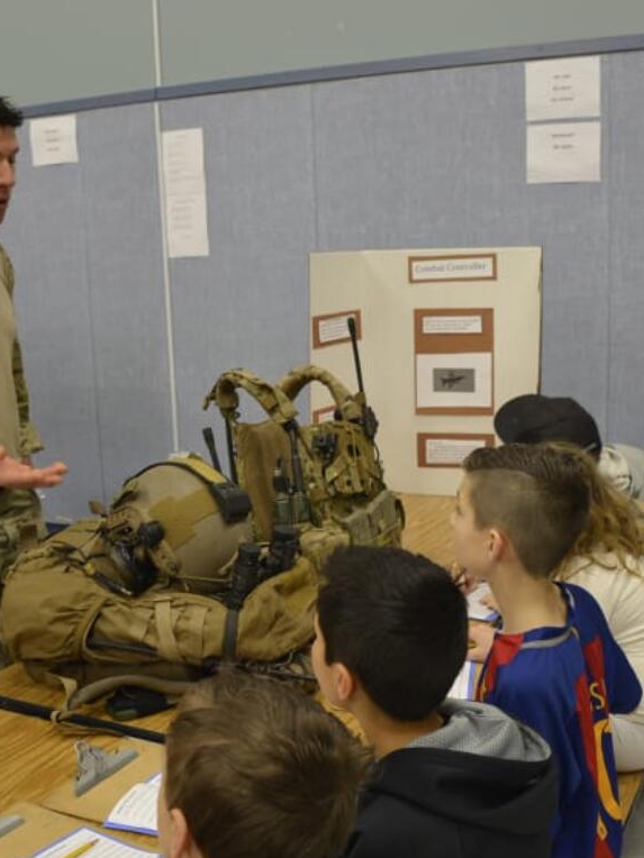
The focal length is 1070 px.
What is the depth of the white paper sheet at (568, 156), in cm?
398.6
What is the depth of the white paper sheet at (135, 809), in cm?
155.4
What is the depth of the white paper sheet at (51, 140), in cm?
512.9
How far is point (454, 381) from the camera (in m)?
3.189
